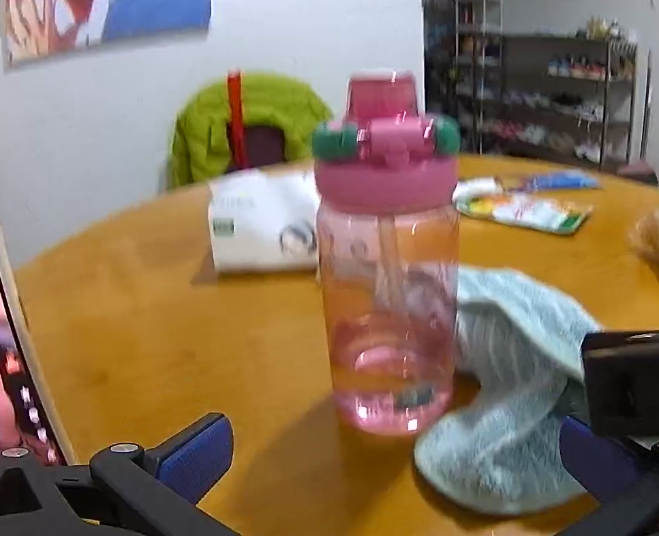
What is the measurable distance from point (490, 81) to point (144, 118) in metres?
2.819

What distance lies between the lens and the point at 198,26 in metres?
1.515

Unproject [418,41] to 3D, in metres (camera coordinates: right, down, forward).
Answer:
(0.329, -0.904, 1.857)

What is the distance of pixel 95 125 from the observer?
149.7 cm

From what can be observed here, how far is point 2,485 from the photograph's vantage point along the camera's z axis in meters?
0.079

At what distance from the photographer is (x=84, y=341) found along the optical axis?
15.71 inches

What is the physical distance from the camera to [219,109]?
1.496m

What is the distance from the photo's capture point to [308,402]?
1.014ft

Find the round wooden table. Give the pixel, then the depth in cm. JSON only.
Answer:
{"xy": [136, 333], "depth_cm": 40.6}

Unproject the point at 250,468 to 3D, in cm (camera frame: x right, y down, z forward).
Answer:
(-4.5, 10.8, 25.9)

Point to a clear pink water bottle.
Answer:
(388, 293)

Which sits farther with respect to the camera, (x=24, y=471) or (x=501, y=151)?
(x=501, y=151)

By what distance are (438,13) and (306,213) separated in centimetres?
395.8

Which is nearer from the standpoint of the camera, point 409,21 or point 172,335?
point 172,335

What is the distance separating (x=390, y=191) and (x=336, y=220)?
1.20 inches

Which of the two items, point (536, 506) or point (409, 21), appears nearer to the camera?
point (536, 506)

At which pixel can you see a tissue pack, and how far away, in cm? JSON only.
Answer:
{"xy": [258, 224], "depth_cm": 46.9}

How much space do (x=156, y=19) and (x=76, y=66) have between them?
29.7 centimetres

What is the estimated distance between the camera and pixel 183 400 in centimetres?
32.0

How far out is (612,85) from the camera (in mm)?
2609

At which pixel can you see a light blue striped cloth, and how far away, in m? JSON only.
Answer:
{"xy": [503, 396], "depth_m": 0.247}
